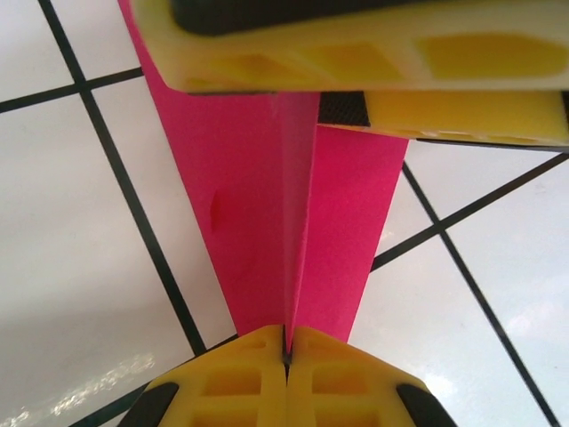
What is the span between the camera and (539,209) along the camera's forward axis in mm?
153

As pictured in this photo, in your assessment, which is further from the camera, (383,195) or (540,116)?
(383,195)

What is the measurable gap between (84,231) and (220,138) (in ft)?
0.172

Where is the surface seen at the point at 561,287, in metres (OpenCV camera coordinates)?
(0.116, 0.030, 0.144)

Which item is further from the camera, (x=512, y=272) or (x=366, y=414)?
(x=512, y=272)

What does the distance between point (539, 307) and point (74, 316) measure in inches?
6.61

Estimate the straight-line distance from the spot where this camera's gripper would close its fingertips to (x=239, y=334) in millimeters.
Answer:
23

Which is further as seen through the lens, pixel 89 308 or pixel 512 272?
pixel 512 272

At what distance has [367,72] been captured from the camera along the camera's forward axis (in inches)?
1.51

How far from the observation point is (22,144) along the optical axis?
0.111m

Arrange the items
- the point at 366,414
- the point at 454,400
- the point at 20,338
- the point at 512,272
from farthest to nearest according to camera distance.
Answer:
the point at 512,272, the point at 454,400, the point at 20,338, the point at 366,414

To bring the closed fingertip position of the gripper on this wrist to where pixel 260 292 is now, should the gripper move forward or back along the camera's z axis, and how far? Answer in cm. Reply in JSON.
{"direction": "forward", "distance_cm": 1.9}

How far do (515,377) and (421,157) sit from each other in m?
0.090

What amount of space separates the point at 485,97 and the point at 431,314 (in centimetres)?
8.2

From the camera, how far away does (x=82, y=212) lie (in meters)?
0.110

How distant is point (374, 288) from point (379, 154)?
0.171 feet

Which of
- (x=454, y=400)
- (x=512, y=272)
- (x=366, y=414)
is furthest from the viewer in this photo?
(x=512, y=272)

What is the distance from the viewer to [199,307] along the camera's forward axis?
0.361 feet

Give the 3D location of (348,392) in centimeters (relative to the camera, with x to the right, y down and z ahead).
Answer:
(1.4, 3.8, 7.4)

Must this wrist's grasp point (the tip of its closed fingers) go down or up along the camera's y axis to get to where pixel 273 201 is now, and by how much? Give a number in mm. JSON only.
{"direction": "up", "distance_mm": 39}

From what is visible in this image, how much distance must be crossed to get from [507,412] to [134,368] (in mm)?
128

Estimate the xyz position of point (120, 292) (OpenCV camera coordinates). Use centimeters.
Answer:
(-4.9, 2.3, 10.6)

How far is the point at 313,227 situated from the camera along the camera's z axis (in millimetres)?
125

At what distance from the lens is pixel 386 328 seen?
12.2cm

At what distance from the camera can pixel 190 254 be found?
11.4 cm

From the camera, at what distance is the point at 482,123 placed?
2.96 inches

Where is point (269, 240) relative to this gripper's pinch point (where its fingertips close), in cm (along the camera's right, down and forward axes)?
(-0.6, -2.6, 2.3)
